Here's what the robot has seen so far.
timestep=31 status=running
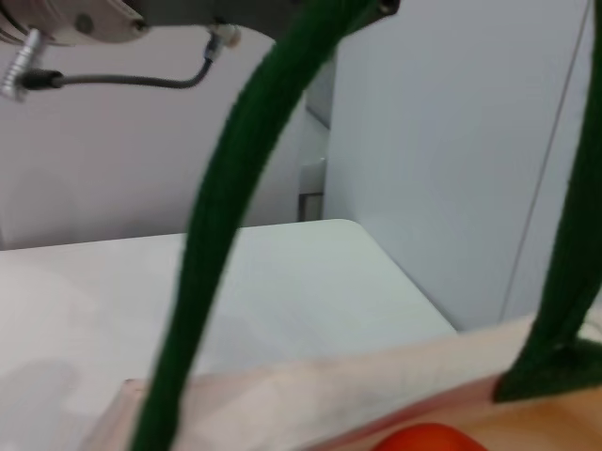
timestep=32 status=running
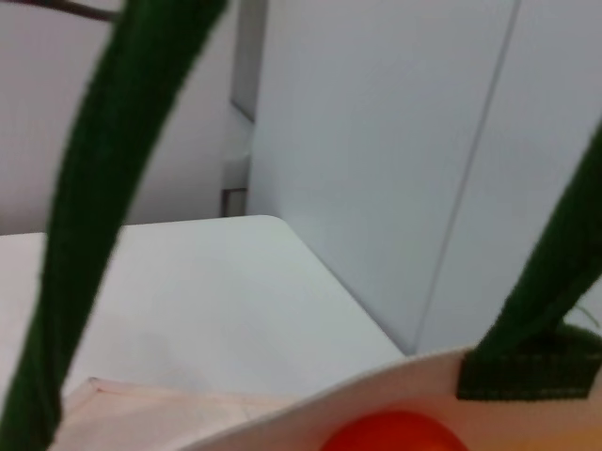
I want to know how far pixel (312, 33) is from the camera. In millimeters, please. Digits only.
696
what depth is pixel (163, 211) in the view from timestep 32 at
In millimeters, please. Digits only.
861
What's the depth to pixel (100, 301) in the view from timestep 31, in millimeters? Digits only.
615
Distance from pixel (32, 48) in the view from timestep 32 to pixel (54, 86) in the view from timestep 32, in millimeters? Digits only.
48
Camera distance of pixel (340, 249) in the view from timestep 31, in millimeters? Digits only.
758
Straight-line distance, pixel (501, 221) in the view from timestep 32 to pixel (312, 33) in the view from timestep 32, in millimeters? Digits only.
370
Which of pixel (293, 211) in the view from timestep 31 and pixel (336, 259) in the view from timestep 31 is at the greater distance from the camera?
pixel (293, 211) in the view from timestep 31
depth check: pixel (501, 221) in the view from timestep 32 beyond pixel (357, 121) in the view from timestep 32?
Nope.
